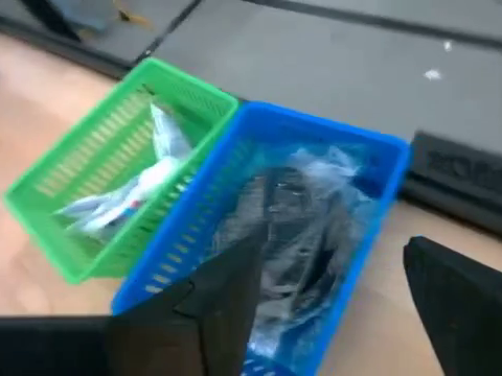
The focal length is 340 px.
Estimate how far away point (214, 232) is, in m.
0.231
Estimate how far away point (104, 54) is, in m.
0.381
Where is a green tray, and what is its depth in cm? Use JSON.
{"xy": [103, 155], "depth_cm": 27.0}
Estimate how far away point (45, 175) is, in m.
0.248
